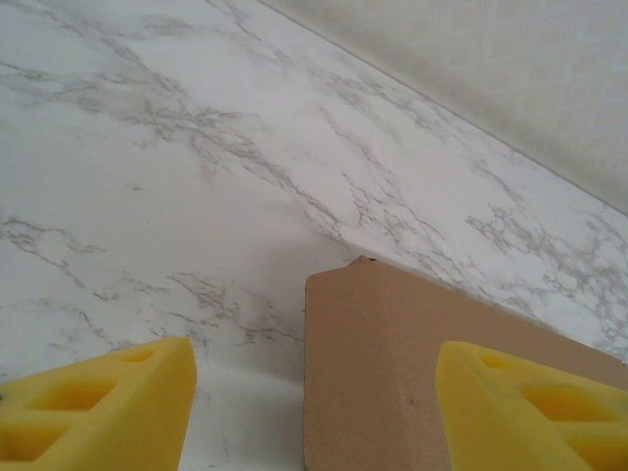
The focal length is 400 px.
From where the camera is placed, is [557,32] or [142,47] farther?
[557,32]

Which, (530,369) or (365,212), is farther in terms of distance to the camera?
(365,212)

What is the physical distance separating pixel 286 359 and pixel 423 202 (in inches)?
8.87

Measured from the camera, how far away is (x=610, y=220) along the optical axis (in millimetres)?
597

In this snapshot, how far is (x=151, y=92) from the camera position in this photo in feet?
1.019

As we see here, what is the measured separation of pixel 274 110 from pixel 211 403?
0.254 metres

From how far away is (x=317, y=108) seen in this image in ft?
1.297

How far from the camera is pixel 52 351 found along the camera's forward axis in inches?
8.16

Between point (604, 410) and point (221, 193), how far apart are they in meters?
0.271

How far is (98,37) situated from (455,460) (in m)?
0.365

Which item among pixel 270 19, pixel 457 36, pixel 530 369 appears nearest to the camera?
pixel 530 369

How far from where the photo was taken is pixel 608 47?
449 millimetres

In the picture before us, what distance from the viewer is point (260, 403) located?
0.245 metres

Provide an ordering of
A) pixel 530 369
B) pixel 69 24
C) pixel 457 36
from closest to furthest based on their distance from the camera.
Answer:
pixel 530 369
pixel 69 24
pixel 457 36

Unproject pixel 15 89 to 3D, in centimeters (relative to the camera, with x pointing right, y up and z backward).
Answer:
(-19.8, 9.7, -26.1)

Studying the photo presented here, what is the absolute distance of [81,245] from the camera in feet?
0.779

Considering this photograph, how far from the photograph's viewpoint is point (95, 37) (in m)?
0.309

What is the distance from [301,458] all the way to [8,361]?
0.169 meters

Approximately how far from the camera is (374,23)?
1.526ft

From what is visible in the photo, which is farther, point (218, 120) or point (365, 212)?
point (365, 212)

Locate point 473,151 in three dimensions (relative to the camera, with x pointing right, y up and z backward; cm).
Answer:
(19.9, 10.5, -49.7)

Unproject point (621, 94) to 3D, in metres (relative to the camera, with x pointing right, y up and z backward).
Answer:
(0.387, 0.177, -0.496)

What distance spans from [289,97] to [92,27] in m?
0.170
